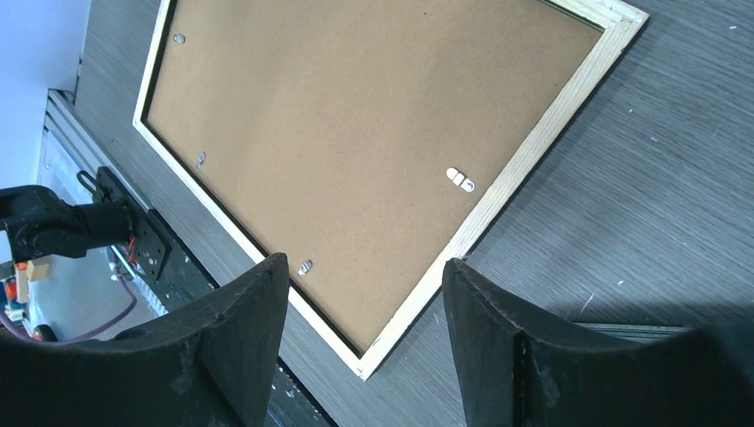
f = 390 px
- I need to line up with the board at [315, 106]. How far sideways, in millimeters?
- 48 millimeters to the left.
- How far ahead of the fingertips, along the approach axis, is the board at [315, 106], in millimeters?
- Approx. 216 millimeters.
